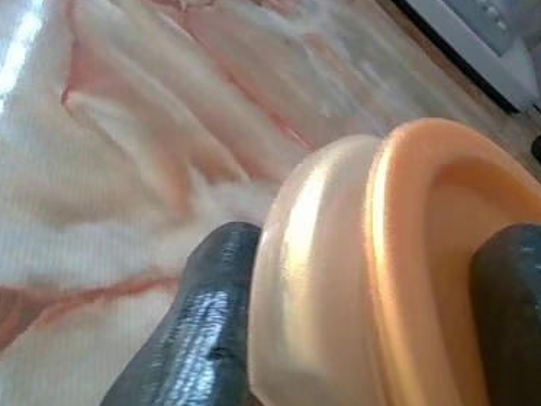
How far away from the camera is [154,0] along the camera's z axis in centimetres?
25.5

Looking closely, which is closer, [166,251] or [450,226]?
[450,226]

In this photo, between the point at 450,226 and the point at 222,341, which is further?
the point at 450,226

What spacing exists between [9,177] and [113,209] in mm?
26

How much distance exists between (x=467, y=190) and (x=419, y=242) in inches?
1.49

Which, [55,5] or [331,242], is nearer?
[331,242]

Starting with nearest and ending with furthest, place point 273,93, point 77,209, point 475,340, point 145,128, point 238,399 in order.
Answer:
1. point 238,399
2. point 475,340
3. point 77,209
4. point 145,128
5. point 273,93

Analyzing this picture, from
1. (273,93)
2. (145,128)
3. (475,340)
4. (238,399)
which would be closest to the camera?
(238,399)

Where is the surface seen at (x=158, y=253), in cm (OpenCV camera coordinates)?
(-2.9, 1.3, 15.6)

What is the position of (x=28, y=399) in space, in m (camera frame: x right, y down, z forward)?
(-0.044, 0.036, 0.109)

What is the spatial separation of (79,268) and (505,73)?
1.896ft

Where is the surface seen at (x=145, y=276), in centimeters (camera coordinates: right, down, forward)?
(-3.0, 1.8, 14.8)

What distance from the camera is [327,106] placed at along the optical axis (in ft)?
0.975

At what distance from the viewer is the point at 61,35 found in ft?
0.639

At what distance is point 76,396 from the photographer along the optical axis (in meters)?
0.116

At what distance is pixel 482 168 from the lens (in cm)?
11.0

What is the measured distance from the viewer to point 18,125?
155mm

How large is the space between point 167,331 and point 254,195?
13.0 centimetres

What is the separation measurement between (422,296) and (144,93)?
0.499ft

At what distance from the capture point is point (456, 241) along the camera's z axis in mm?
98

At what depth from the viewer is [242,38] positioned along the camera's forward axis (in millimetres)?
289

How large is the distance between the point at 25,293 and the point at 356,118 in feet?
0.723

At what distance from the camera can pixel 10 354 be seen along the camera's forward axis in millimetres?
113
